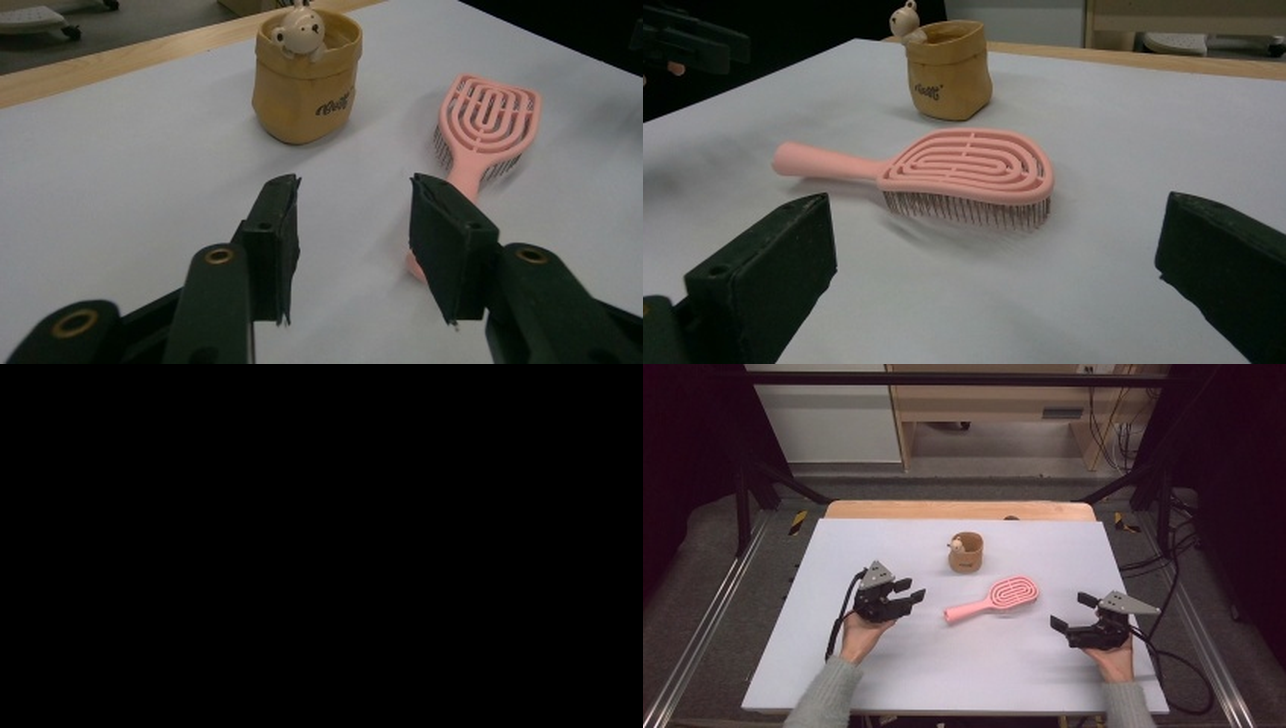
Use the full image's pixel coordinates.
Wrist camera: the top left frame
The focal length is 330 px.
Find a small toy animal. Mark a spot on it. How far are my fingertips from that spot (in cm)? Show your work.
Where the fingertips would meet: pixel (349, 204), depth ~ 11.4 cm
Small toy animal: pixel (299, 31), depth ~ 19.4 cm
Forward = object depth - fingertip depth = 19.4 - 11.4 = 8.0 cm
Right of the fingertips ~ -2.3 cm
Down from the fingertips ~ -9.7 cm
Distance = sqrt(forward**2 + right**2 + down**2) = sqrt(8.0**2 + (-2.3)**2 + (-9.7)**2) = 12.8 cm
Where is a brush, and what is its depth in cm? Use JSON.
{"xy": [486, 128], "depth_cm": 25.2}
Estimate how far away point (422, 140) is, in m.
0.285
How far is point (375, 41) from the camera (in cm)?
40.1
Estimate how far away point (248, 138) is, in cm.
26.8
